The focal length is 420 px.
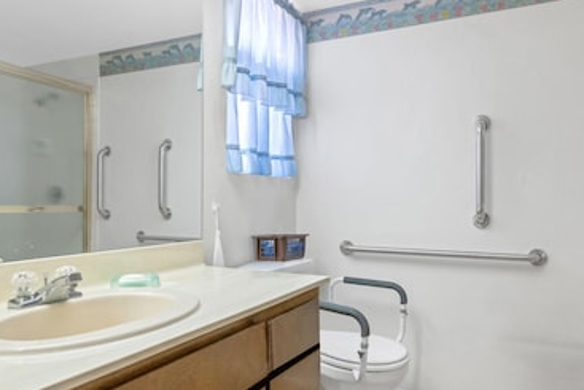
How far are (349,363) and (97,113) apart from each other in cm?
127

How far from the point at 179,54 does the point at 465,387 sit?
2009 mm

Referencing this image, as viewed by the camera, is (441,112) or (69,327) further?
(441,112)

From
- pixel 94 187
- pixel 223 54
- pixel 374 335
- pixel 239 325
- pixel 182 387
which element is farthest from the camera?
pixel 374 335

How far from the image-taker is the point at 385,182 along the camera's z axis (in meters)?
2.22

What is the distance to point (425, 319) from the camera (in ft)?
6.93

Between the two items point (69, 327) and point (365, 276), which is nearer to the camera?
point (69, 327)

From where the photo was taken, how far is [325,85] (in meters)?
2.39

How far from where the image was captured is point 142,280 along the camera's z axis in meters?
1.29

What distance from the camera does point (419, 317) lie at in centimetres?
212

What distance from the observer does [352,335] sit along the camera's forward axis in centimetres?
195

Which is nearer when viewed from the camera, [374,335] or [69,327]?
[69,327]

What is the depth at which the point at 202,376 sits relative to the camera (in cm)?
90

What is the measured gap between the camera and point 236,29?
181 cm

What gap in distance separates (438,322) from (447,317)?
55 millimetres

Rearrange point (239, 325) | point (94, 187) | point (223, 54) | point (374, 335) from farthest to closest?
point (374, 335) → point (223, 54) → point (94, 187) → point (239, 325)

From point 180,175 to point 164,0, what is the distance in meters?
0.66

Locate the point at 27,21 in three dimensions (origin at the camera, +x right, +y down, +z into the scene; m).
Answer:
(-0.72, -0.47, 1.22)

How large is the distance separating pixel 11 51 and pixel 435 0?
1.84 meters

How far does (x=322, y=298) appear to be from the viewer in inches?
87.1

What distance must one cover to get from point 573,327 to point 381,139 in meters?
1.26

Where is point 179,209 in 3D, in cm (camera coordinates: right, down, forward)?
(-44, 6, 168)

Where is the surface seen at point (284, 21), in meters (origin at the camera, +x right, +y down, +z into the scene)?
(-0.03, -0.87, 2.18)
